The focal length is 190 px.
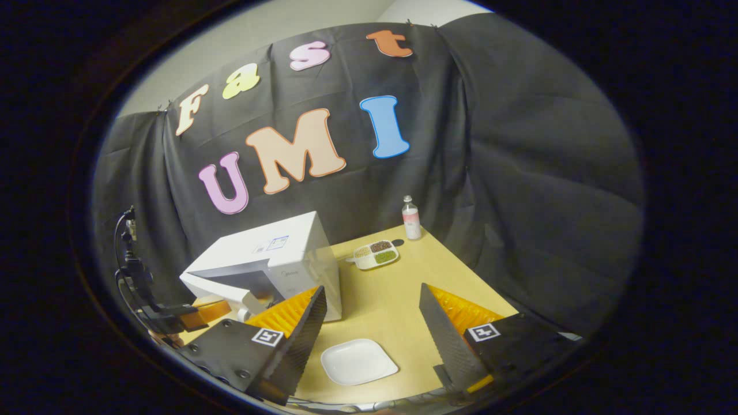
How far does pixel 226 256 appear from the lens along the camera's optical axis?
36.2 centimetres

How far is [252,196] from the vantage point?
69.6cm

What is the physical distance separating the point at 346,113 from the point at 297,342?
2.546 feet

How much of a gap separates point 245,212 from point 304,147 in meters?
0.429

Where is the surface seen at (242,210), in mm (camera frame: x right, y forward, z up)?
(-586, 712, 10)

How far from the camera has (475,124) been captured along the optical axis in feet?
2.120

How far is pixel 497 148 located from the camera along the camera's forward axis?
58.5 cm

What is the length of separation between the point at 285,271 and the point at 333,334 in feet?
0.759

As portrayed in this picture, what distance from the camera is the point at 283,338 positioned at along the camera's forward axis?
63 millimetres

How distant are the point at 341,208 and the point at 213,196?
0.665 m

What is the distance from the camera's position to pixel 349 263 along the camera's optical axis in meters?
0.653

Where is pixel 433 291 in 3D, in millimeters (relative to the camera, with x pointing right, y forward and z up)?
(48, 121, -67)

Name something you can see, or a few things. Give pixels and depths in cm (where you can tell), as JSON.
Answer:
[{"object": "yellow wooden bench", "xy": [398, 300], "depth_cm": 43.0}, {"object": "white plate", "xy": [358, 361]}, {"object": "bottle", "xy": [411, 218], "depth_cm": 66.1}, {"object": "small tray", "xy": [376, 253], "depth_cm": 65.5}]

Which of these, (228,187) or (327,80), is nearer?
(327,80)

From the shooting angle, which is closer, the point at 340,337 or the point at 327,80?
the point at 340,337

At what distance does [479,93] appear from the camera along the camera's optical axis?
53.0cm

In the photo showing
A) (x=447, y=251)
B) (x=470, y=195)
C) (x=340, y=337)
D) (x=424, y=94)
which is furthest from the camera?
(x=470, y=195)

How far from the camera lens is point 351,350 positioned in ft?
0.967
